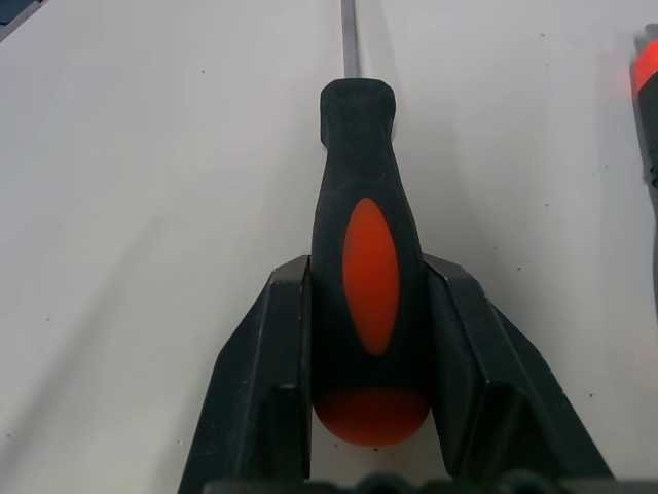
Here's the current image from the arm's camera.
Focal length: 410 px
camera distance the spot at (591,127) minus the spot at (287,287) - 77mm
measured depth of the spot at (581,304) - 113mm
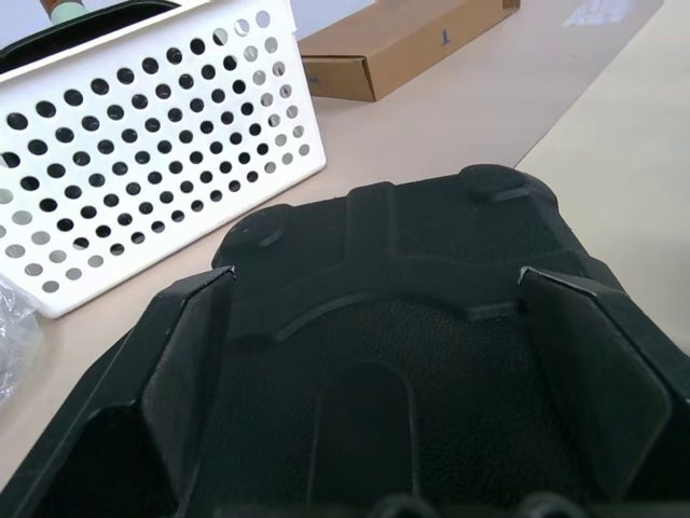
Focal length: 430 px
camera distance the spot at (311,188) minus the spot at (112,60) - 96mm
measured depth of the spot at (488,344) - 97mm
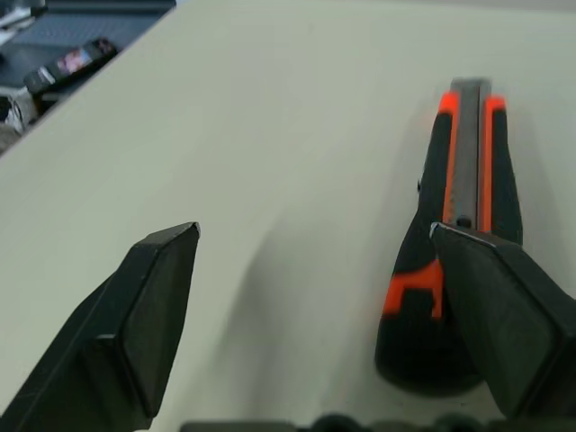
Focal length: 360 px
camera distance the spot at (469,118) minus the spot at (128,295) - 97mm
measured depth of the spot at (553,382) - 61mm
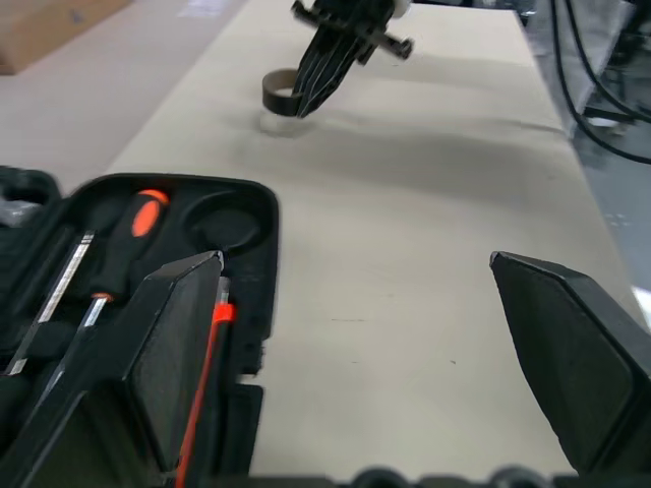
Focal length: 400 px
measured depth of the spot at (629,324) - 66mm
